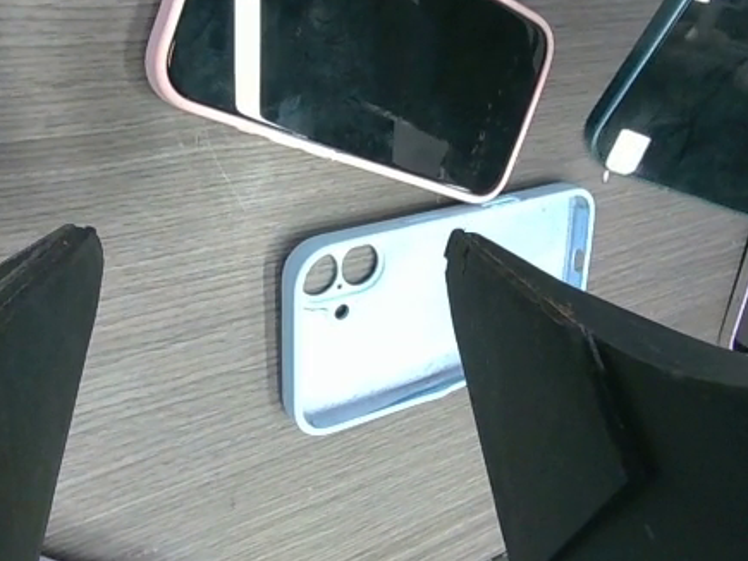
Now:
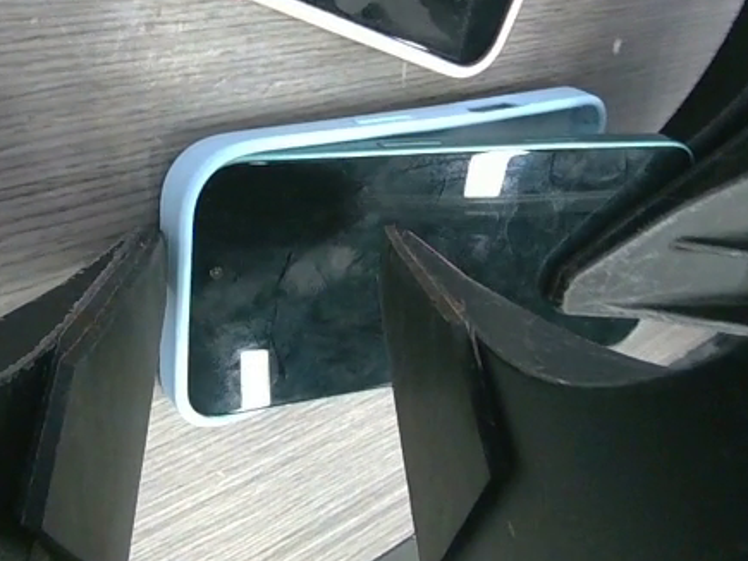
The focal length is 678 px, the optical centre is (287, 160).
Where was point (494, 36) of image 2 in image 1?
[498, 178]
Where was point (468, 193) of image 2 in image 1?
hidden
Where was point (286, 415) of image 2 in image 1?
[357, 449]
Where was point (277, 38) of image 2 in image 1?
[352, 180]
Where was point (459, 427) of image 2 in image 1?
on the gripper
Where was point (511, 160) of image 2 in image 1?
hidden
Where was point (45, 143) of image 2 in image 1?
[213, 247]
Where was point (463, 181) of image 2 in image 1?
hidden
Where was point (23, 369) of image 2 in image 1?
on the gripper
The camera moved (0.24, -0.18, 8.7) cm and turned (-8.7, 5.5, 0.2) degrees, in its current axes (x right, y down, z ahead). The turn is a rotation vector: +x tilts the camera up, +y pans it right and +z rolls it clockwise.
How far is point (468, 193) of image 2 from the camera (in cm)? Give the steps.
Same point in image 1: hidden, so can't triangulate
Estimated depth ≈ 17.1 cm
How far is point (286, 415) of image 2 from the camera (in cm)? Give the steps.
Same point in image 1: (357, 449)
Lens distortion: small
Without the rotation = (357, 449) rotated by (8.7, -5.5, -0.2) degrees = (290, 333)
Disparity in y = 333 − 415 = -82 px
Pixels from centre = 333 − 160 = 173 px
Depth = (focal length × move down − pixels from centre × move ahead) / disparity = (678 × (-0.18) − 173 × 8.7) / (-82) = (-122.04 − 1505.1) / (-82) = -1627.14 / (-82) = 19.8 cm
